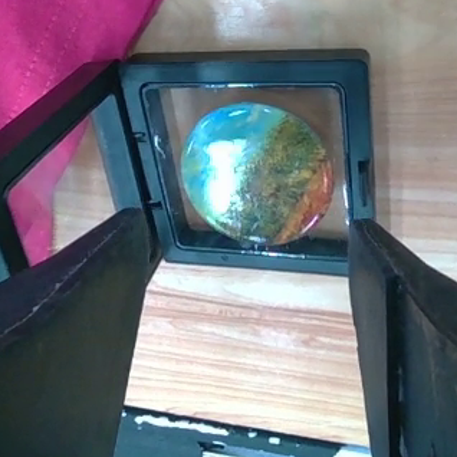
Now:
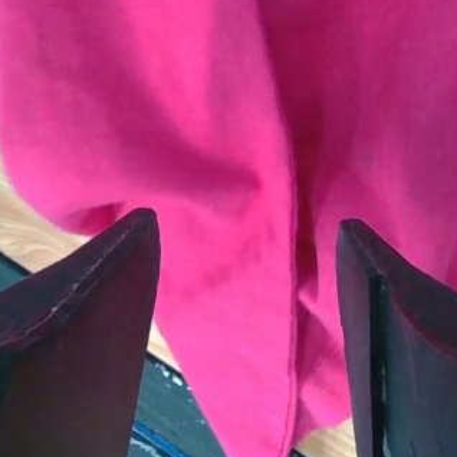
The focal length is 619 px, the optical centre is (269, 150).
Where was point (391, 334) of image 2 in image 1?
on the gripper
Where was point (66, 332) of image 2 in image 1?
on the gripper
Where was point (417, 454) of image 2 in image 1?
on the gripper
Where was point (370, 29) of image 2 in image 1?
out of view
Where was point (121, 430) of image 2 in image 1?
on the gripper
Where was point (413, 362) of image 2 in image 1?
on the gripper
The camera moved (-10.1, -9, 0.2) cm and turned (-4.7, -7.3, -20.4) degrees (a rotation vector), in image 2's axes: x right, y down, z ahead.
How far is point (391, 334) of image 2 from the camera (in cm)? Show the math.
Same point in image 1: it moves with the camera, so can't triangulate
Depth ≈ 7.9 cm
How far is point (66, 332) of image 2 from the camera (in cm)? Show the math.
Same point in image 1: it moves with the camera, so can't triangulate
Depth ≈ 8.5 cm
